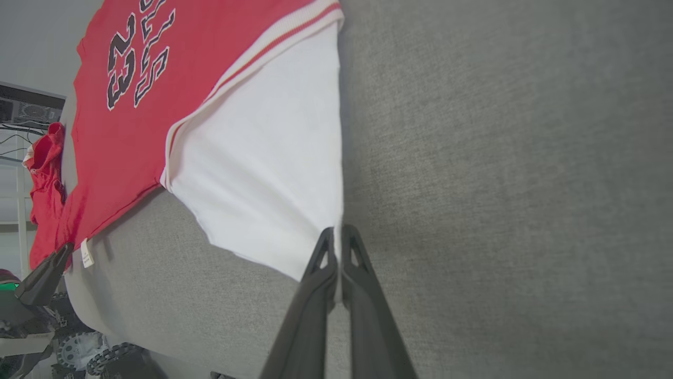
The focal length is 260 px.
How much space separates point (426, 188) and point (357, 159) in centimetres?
3.4

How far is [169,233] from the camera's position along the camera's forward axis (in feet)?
0.71

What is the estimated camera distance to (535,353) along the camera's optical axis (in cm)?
9.0

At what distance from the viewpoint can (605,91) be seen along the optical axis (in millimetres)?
80

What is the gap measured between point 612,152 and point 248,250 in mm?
165

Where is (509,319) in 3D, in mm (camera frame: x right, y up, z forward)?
(65, -49, 95)

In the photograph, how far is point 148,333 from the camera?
0.26 metres

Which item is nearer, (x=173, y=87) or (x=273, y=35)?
(x=273, y=35)

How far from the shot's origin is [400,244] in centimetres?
11.5

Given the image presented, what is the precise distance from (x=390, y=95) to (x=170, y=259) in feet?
0.72

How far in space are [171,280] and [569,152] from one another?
10.79 inches

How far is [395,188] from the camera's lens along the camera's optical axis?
11.5 cm

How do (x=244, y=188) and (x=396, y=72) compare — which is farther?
(x=244, y=188)

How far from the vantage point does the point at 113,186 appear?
0.26m

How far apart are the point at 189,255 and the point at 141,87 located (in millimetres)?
150

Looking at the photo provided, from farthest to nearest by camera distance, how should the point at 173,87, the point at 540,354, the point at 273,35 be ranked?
1. the point at 173,87
2. the point at 273,35
3. the point at 540,354

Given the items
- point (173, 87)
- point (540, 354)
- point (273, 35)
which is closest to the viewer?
point (540, 354)

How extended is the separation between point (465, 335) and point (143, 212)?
271 mm

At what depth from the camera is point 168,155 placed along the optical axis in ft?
0.58

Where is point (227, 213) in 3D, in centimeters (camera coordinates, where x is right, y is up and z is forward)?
(-6.6, -1.6, 16.0)

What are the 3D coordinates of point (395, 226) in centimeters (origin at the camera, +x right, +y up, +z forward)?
(2.7, -1.7, 11.6)

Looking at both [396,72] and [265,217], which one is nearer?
[396,72]

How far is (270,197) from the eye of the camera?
0.14m
